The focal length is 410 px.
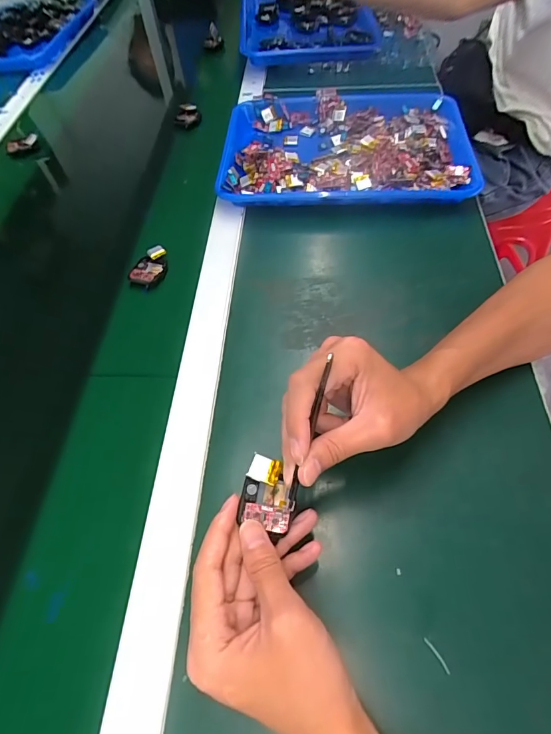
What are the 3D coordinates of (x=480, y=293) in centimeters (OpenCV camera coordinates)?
(21.3, -7.6, 42.4)

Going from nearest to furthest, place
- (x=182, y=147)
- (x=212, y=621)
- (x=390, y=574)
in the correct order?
(x=212, y=621) → (x=390, y=574) → (x=182, y=147)

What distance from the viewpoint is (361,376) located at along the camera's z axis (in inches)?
11.00

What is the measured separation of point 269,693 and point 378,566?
0.404ft

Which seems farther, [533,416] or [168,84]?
[168,84]

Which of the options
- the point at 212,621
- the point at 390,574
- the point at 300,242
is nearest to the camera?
the point at 212,621

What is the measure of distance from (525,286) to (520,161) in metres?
0.608

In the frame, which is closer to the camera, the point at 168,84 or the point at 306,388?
the point at 306,388

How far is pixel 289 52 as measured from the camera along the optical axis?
0.726 m

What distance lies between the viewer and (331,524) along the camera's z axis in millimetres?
325

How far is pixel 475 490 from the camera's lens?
33.1 cm

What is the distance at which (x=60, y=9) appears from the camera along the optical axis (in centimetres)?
90.2

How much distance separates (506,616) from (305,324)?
293 mm

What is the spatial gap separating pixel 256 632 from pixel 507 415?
27.9 cm

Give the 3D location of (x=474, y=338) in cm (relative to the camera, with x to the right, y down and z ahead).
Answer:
(16.5, -2.3, 33.9)

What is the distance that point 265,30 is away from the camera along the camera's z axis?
32.90 inches

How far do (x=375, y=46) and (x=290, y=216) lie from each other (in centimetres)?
44.6

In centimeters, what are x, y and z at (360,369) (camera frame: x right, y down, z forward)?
(5.7, 0.2, 27.7)

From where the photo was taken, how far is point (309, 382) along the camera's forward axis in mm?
261

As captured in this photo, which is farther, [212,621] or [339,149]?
[339,149]

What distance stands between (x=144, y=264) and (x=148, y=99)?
168.0cm

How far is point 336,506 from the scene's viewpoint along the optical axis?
0.330 meters

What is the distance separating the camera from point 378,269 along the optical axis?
1.566 feet
